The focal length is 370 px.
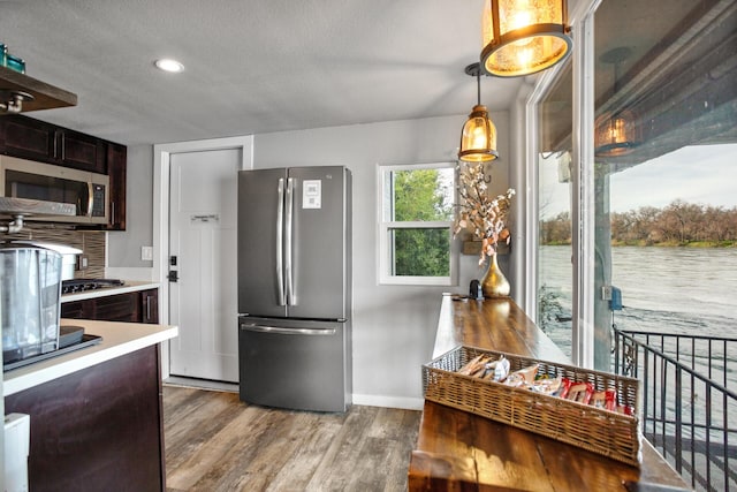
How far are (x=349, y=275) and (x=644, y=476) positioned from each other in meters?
2.48

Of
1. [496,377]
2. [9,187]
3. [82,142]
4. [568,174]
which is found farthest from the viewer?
[82,142]

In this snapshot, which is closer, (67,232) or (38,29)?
(38,29)

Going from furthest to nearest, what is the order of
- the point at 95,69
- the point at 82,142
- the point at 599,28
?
the point at 82,142 → the point at 95,69 → the point at 599,28

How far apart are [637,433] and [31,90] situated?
1.71 m

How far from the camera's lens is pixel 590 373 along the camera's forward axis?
2.70 ft

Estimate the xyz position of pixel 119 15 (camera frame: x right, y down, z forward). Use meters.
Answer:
(-1.07, -0.98, 1.58)

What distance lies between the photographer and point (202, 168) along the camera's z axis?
3518 mm

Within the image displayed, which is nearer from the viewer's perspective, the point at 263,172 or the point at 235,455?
the point at 235,455

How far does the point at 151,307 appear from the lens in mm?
3457

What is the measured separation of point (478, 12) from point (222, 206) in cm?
270

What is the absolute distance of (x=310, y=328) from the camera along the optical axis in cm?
281

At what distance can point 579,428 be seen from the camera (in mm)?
665

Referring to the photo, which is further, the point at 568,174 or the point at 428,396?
the point at 568,174

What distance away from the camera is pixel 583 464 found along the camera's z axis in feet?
2.03

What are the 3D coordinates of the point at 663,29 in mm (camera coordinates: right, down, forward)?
(700, -513, 876)

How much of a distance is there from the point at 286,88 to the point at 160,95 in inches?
33.4

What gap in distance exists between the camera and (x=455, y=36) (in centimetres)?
176

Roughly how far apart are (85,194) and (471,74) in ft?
10.6

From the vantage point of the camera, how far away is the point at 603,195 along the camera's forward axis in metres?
1.24

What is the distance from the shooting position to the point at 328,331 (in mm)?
2779

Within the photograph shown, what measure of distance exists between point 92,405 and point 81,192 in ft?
8.76

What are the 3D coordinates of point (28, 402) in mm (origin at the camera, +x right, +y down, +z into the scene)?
(-934, 430, 1015)
